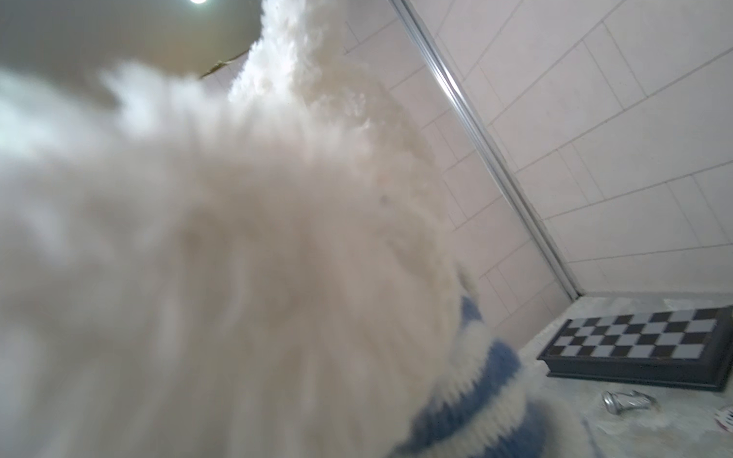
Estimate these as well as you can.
Judging from the image, how far is the spot at pixel (551, 226) from the spot at pixel (418, 47)? (Unit: inches) about 21.5 inches
depth from camera for the spot at pixel (711, 415)
(Unit: inches) about 14.7 inches
Quick one: depth of the spot at pixel (543, 149)? (Unit: inches) about 29.2 inches
depth of the spot at pixel (603, 205)
(Unit: inches) about 26.7 inches
